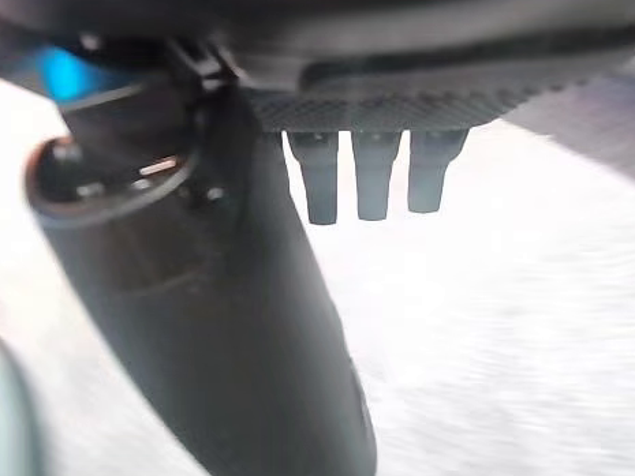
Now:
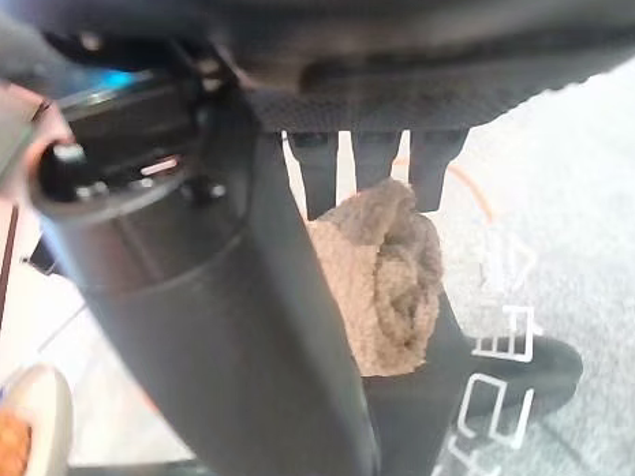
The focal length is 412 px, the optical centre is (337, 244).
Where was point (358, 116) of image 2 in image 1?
on the gripper
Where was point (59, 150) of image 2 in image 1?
on the gripper
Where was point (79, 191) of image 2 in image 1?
on the gripper
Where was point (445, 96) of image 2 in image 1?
on the gripper
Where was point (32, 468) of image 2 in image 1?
out of view
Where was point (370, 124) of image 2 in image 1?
on the gripper
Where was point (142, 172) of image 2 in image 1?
on the gripper
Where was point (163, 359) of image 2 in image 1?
on the gripper
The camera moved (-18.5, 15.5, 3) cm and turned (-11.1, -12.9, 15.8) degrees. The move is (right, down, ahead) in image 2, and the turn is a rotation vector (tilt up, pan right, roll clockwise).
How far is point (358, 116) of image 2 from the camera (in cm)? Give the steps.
Match in image 1: it moves with the camera, so can't triangulate
Depth by eye ≈ 6.7 cm
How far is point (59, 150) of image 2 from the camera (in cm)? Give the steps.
Match in image 1: it moves with the camera, so can't triangulate
Depth by eye ≈ 6.0 cm
